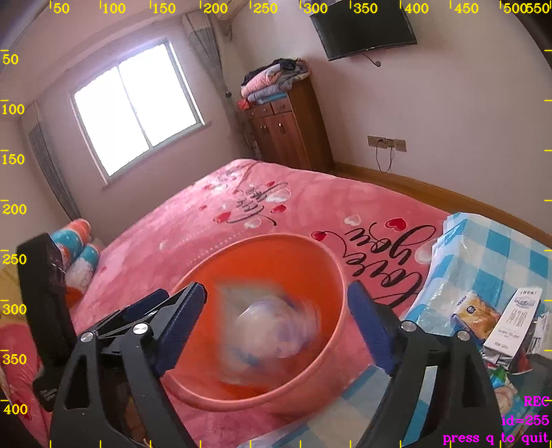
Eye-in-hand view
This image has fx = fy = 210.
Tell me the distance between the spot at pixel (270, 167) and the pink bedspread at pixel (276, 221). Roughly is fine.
Roughly 57 cm

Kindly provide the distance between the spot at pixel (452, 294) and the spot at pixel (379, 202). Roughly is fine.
Roughly 43 cm

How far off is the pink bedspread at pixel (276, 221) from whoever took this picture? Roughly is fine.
Roughly 72 cm

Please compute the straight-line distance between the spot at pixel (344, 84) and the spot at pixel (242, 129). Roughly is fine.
Roughly 149 cm

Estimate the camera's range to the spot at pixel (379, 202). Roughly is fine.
Roughly 61 cm

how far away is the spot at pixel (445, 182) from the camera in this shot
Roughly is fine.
Roughly 112 cm

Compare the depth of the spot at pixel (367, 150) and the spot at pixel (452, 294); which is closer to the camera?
The spot at pixel (452, 294)

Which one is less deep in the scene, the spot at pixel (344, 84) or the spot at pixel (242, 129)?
The spot at pixel (344, 84)

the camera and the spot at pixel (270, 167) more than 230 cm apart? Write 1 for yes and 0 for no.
0

